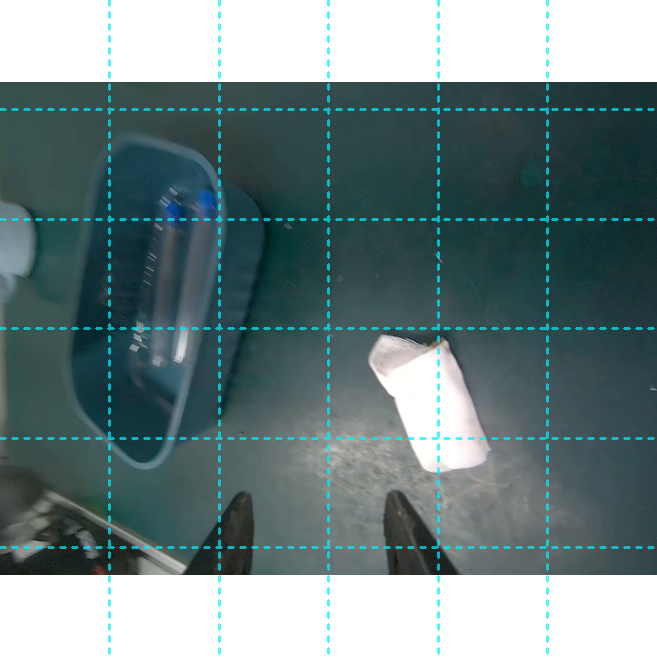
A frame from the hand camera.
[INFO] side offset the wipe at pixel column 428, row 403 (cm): right by 7.4
